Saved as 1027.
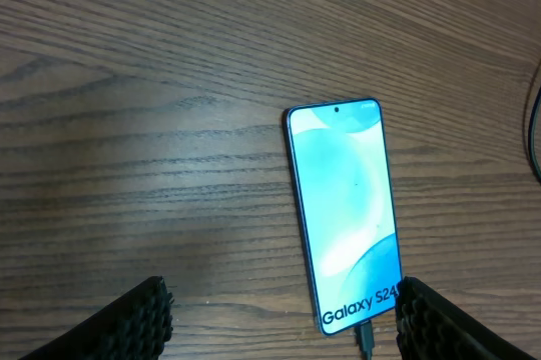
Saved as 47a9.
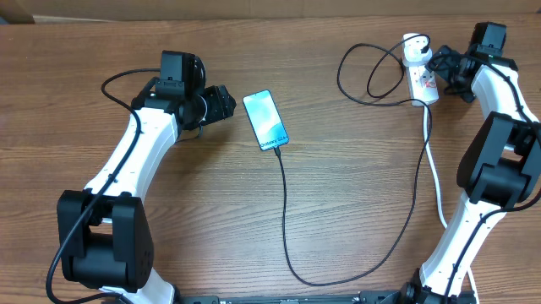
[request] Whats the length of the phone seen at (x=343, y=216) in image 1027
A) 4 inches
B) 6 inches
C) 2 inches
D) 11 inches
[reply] B
